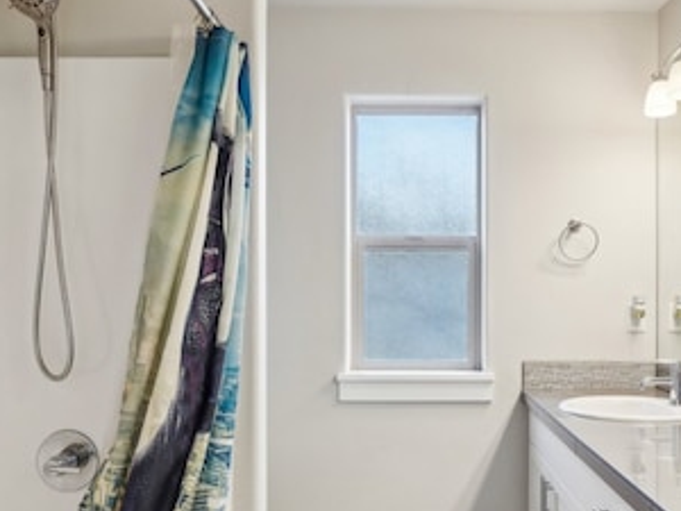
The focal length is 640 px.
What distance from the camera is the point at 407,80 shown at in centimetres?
281

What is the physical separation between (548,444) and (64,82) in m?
1.92

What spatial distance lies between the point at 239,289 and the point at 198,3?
698 mm

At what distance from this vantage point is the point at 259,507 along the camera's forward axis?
1831mm

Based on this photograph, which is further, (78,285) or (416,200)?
(416,200)

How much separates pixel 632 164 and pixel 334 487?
6.22 ft

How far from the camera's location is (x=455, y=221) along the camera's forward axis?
114 inches

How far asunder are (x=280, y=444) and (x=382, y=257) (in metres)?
0.93

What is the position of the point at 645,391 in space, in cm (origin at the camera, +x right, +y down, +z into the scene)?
(131, 58, 257)

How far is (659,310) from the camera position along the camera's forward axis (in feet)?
8.52

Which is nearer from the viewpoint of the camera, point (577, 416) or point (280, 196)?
point (577, 416)

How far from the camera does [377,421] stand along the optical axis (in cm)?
273

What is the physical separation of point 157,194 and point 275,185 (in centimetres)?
119

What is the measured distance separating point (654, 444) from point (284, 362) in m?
1.55

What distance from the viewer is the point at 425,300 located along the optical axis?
2.88m

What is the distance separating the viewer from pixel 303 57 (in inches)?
112

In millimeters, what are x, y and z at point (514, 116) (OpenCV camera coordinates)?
(763, -595, 2747)

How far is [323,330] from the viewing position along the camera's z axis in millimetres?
2775

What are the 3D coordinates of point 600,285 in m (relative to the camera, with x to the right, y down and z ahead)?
(1.13, 0.13, 2.66)

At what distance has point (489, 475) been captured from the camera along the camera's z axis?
105 inches
